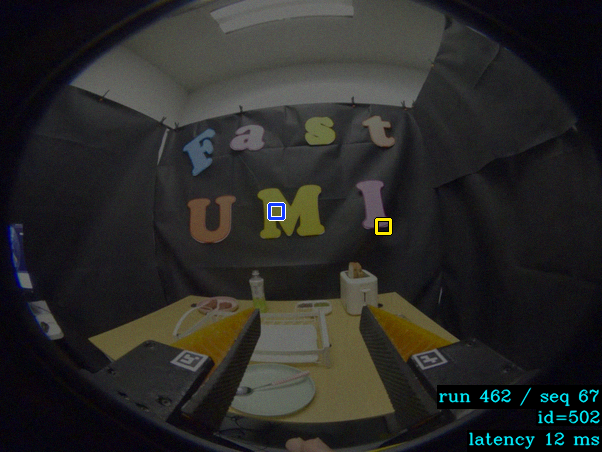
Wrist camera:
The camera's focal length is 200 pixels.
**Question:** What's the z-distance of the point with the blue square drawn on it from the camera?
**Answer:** 1.073 metres

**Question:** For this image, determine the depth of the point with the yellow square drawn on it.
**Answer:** 1.022 metres

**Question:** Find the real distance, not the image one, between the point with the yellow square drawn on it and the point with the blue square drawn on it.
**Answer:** 0.579 metres

